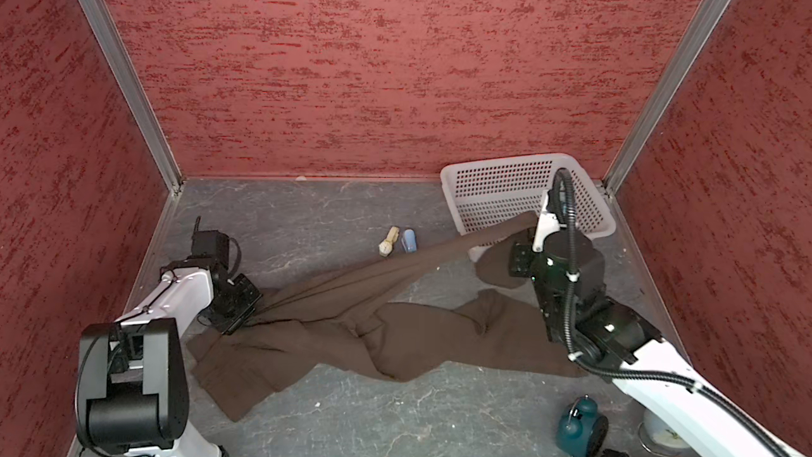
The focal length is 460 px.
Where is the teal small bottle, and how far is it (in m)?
(574, 431), 0.762 m
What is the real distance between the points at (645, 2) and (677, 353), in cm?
73.2
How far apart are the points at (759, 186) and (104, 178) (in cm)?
124.9
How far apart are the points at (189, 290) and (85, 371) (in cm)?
16.7
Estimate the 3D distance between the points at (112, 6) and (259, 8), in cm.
29.5
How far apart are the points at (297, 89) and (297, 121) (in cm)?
9.1
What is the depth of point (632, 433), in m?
0.834
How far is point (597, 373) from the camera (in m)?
0.519
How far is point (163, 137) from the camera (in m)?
1.162
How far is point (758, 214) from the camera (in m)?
0.808
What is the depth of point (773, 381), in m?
0.772
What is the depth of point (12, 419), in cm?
71.4
